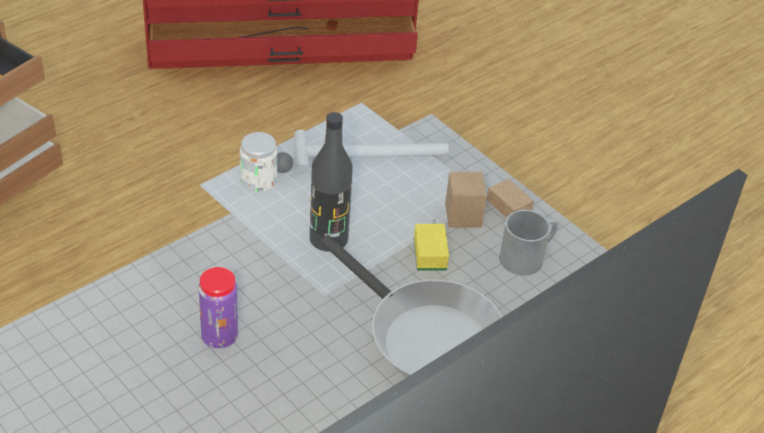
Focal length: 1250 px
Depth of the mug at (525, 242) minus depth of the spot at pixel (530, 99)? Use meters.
-1.74 meters
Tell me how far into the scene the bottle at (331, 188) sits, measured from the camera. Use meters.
2.29 meters
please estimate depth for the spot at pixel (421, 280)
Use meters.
2.31 meters
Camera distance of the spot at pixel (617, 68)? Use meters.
4.23 meters
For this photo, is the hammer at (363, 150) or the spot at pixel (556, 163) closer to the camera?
The hammer at (363, 150)
